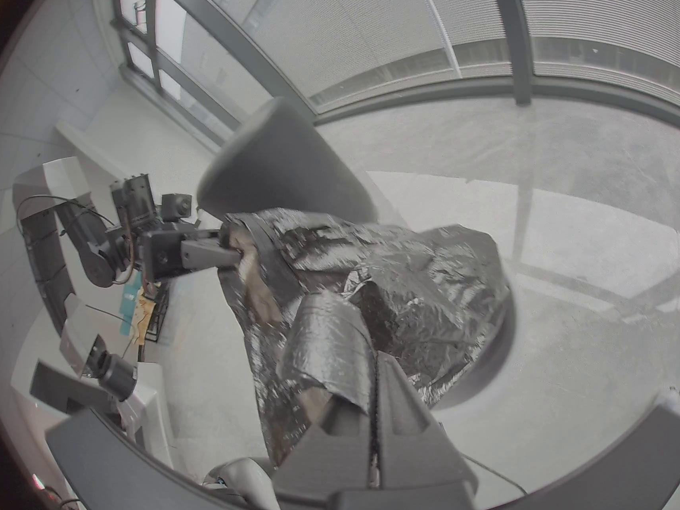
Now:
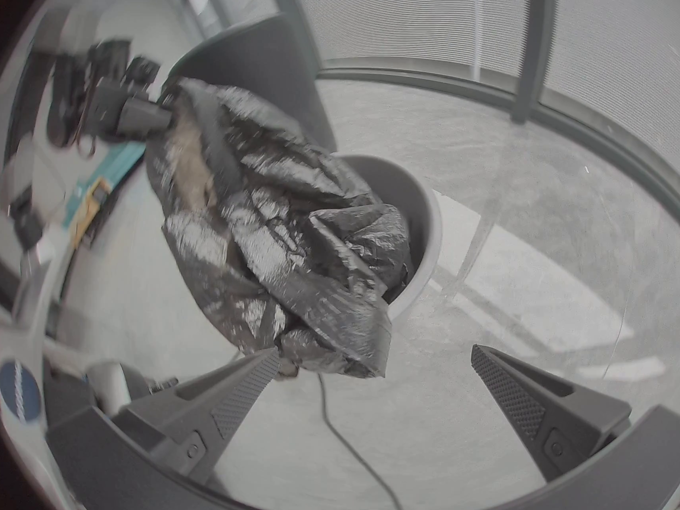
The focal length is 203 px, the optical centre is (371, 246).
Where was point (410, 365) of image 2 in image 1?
[509, 380]
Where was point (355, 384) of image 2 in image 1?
[465, 410]
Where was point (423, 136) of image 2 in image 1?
[444, 156]
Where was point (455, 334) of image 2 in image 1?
[539, 342]
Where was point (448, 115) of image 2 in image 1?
[457, 123]
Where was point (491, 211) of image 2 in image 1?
[537, 214]
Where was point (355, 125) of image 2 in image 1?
[375, 165]
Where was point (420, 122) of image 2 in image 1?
[435, 141]
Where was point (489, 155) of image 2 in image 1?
[513, 153]
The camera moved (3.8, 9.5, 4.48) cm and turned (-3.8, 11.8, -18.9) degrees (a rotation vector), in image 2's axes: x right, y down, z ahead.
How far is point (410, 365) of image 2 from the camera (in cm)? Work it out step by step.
Match in image 1: (509, 380)
Lens distortion: too large to triangulate
Estimated depth ≈ 31.5 cm
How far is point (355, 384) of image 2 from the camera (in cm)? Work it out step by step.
Match in image 1: (465, 410)
Lens distortion: too large to triangulate
Estimated depth ≈ 31.4 cm
